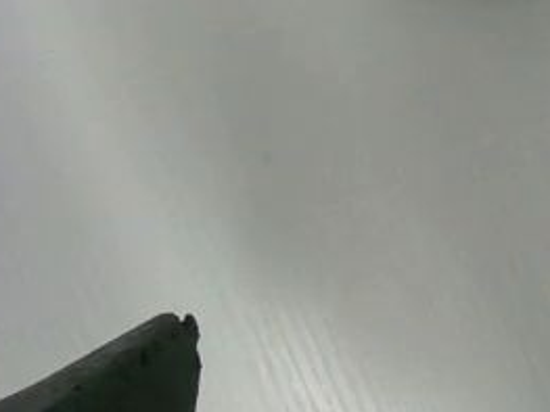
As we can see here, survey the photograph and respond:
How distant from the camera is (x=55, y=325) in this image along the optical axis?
31.4cm

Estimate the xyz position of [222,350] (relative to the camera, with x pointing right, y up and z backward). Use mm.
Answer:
(-16, -48, -308)

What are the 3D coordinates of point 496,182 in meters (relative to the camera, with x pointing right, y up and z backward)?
(0.073, 0.008, -0.293)

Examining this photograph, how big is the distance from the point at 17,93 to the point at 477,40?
147 mm

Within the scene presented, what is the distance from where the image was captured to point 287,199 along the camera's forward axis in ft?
0.99

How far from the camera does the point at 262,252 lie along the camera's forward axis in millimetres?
304

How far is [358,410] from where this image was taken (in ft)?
1.00

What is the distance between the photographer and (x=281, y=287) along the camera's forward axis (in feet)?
1.00

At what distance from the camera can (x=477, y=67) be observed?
0.29 metres

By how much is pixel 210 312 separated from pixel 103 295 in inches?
1.36

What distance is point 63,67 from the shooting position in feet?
1.01

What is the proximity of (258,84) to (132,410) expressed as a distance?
0.615 feet

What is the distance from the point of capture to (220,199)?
0.998 ft

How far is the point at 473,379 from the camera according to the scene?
0.30 m

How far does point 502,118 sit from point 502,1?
3.8cm

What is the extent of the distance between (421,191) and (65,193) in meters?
0.11

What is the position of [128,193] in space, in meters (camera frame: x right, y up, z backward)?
(-0.045, 0.004, -0.308)
